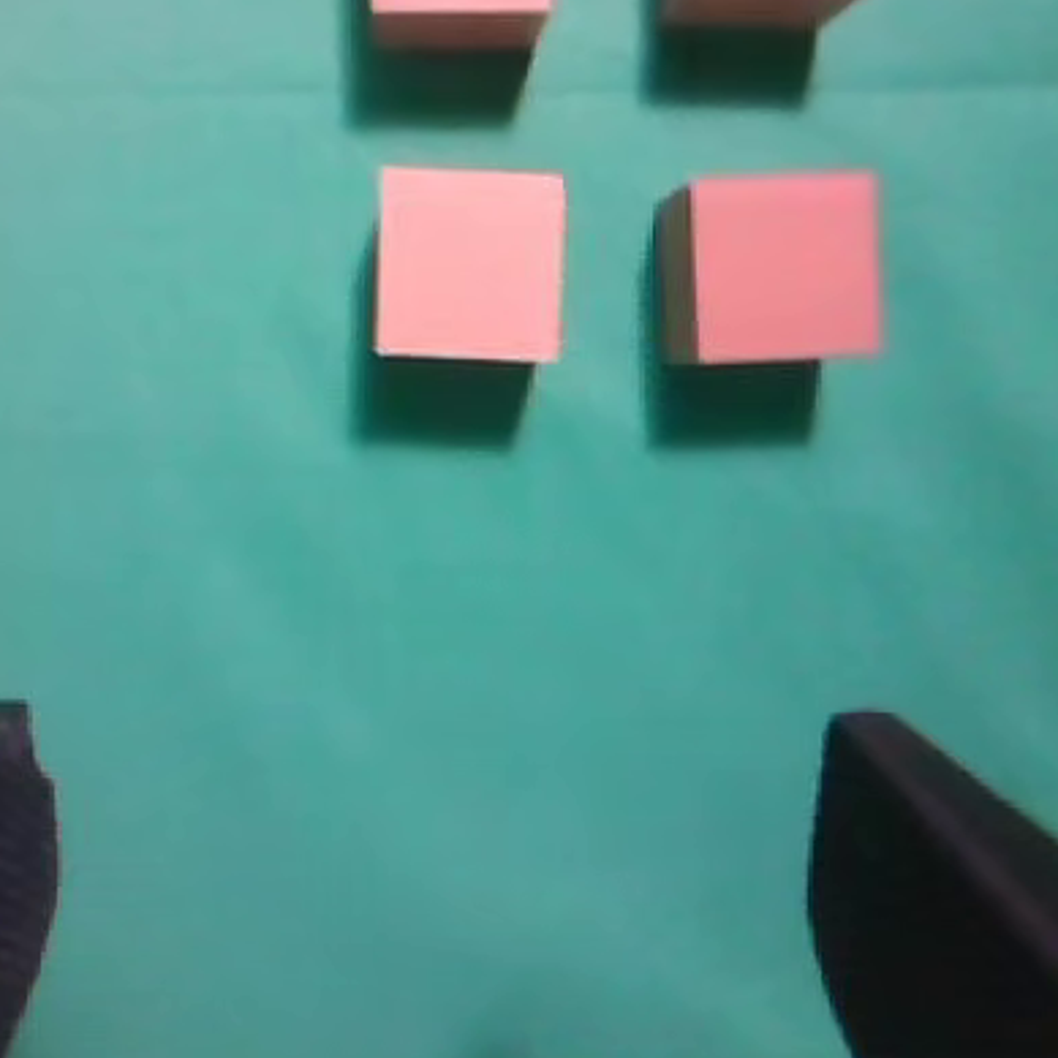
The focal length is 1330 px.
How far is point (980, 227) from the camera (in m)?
0.251
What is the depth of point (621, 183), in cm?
24.9
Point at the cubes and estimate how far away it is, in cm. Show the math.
Position in the image: (466, 262)
Endpoints: (466, 359), (473, 169)
Apparent size = sqrt((473 - 466)^2 + (359 - 169)^2) = 190 px
Real size: about 3.1 cm
Distance = focal length * real size / apparent size = 1330 * 3.1 / 190 = 21.7 cm
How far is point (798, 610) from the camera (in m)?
0.253
